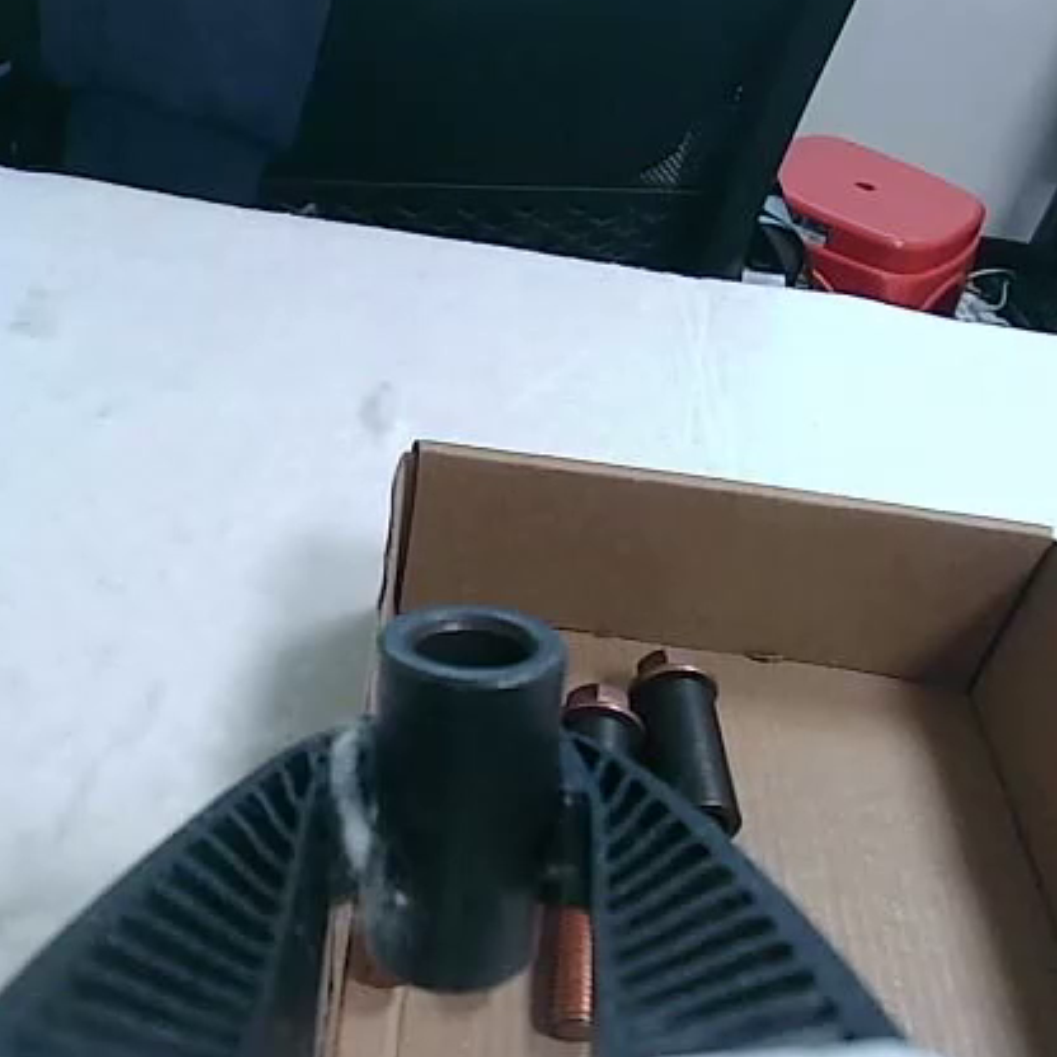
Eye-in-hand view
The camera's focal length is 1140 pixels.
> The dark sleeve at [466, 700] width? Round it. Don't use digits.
One inch.
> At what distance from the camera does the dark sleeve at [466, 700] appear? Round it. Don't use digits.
Four inches.
